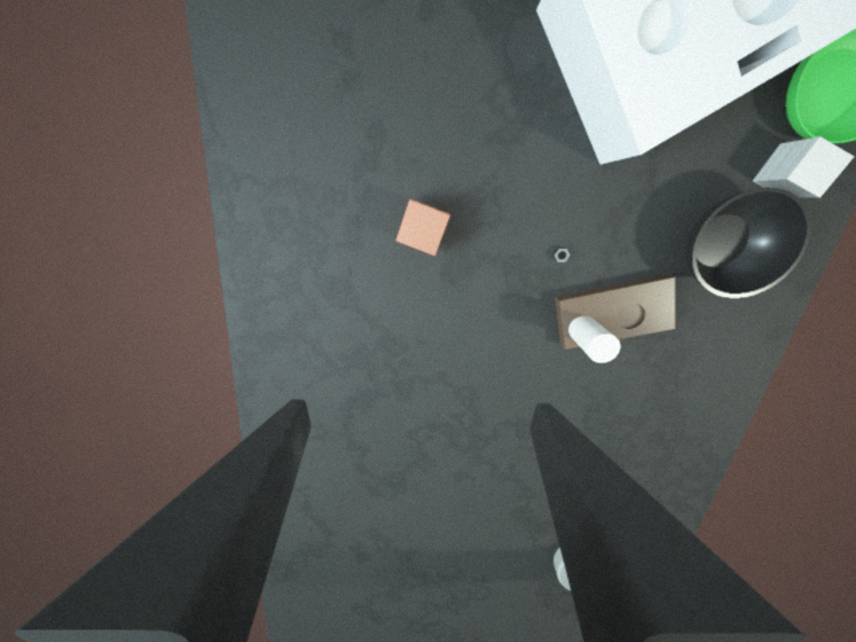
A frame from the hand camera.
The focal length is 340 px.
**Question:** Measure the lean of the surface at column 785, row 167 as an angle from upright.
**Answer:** approx. 1°

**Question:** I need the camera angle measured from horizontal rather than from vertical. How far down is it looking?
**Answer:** approx. 70°

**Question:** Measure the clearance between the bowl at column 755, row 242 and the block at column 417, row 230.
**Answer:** approx. 21.1 cm

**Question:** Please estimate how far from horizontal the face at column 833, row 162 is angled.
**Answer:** approx. 0°

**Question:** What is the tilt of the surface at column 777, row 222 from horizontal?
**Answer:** approx. 59°

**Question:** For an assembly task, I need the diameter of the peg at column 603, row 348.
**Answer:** approx. 2.7 cm

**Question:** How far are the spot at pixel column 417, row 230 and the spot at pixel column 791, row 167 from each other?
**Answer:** approx. 30.7 cm

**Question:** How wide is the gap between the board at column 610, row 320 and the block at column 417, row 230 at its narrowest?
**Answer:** approx. 13.2 cm

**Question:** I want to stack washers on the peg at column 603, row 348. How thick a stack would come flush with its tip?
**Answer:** approx. 4.9 cm

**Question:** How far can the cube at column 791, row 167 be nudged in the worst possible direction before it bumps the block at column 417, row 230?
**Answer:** approx. 27.2 cm

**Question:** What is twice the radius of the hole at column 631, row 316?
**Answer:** approx. 2.7 cm

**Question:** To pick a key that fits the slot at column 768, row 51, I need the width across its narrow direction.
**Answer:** approx. 1.1 cm

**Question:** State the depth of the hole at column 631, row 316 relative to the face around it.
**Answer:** approx. 0.3 cm

